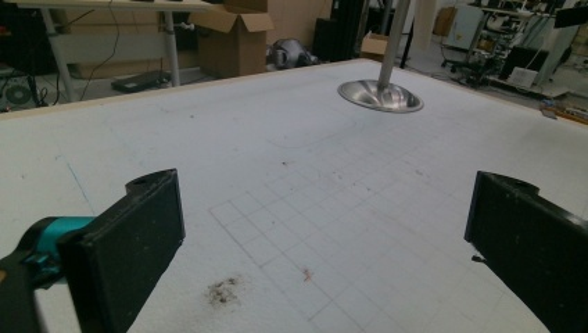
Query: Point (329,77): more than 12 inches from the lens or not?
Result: yes
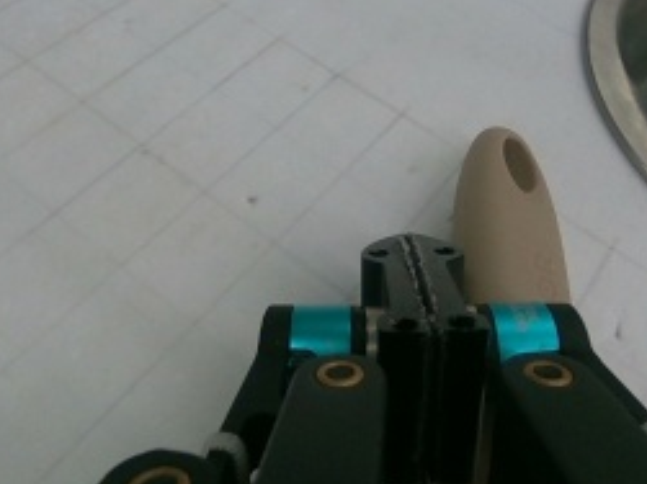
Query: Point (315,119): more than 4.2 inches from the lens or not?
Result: yes
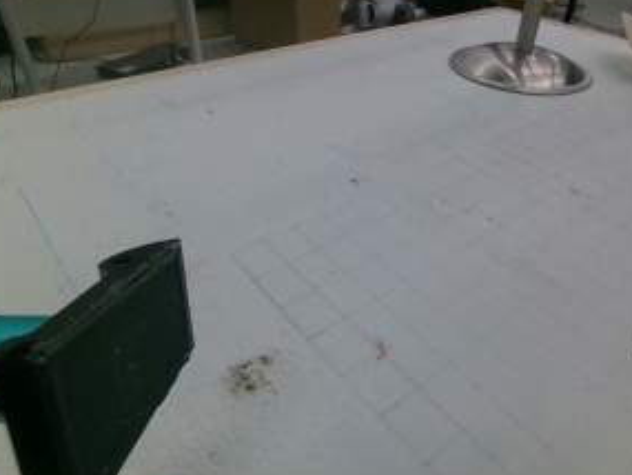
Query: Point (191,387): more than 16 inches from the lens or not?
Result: no
